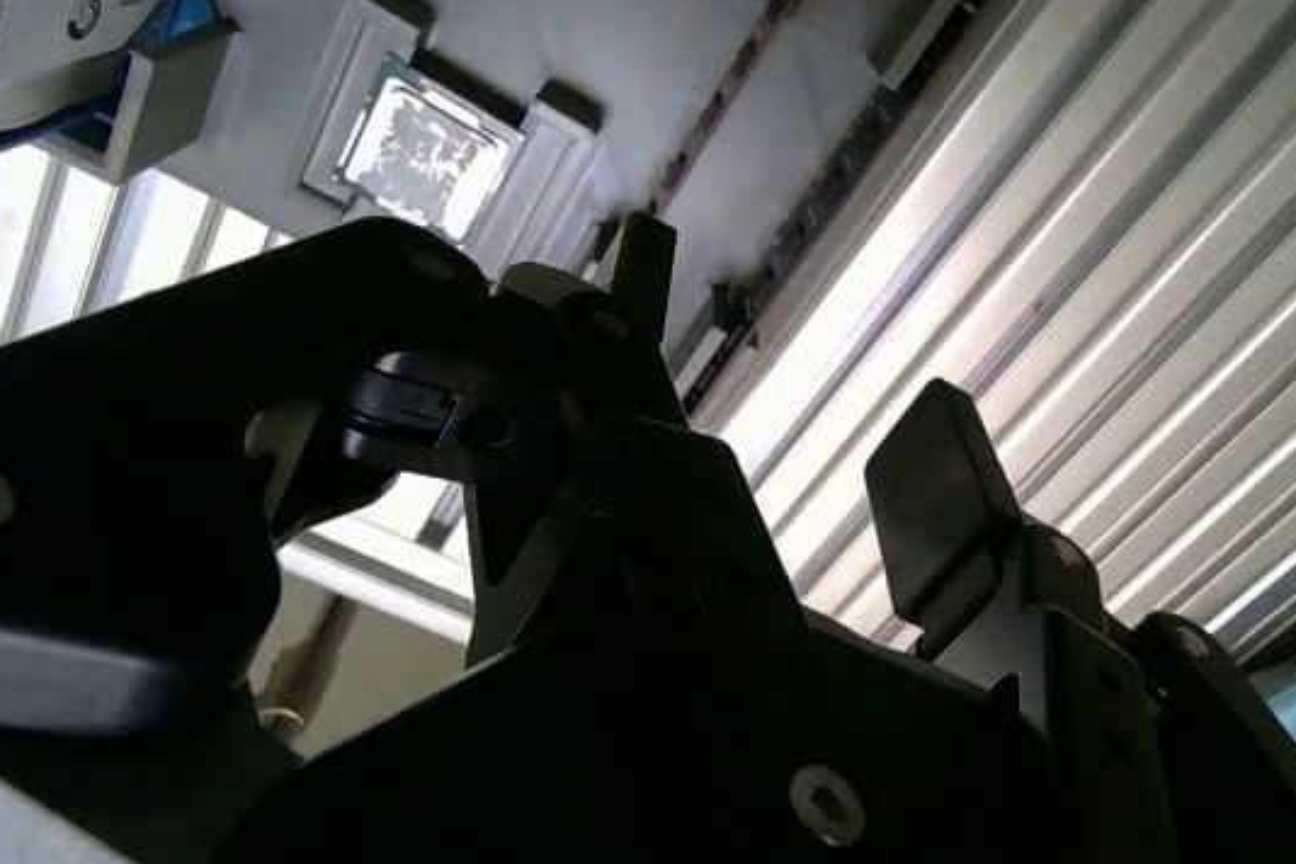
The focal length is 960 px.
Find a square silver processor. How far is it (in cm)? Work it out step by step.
Position in the image: (428, 156)
Opposite edges: (360, 115), (493, 194)
Size in the image = sqrt((493 - 360)**2 + (194 - 115)**2) = 155 px
Physical size ~ 3.7 cm
Distance = focal length * physical size / size in the image = 960 * 3.7 / 155 = 22.9 cm
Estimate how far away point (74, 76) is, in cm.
19.9
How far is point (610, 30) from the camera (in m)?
0.235
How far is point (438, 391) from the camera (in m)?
0.098
